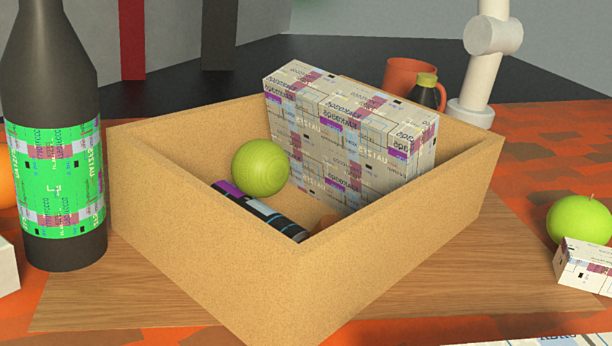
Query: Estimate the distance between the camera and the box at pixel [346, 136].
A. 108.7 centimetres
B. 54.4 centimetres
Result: B.
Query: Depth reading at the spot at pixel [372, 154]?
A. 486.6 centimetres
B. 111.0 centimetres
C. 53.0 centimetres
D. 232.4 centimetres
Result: C.
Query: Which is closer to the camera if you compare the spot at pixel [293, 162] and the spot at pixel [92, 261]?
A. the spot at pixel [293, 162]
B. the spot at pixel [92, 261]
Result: B.
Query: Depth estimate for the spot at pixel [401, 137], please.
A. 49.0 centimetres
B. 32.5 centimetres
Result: A.
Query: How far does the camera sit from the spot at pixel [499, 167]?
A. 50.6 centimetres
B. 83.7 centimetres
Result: B.
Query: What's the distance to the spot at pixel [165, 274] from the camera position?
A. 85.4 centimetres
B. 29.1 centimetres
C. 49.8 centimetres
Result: C.
